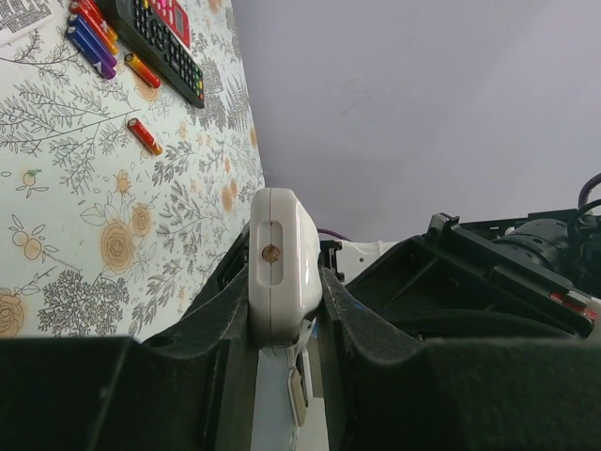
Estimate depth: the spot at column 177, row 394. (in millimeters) about 50 mm
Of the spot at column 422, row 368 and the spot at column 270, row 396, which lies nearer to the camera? the spot at column 422, row 368
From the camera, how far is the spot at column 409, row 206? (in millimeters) about 798 mm
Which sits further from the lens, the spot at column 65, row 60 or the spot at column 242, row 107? the spot at column 242, row 107
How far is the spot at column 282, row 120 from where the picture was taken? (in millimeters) about 762 mm
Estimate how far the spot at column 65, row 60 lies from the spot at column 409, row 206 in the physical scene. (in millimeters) about 685 mm
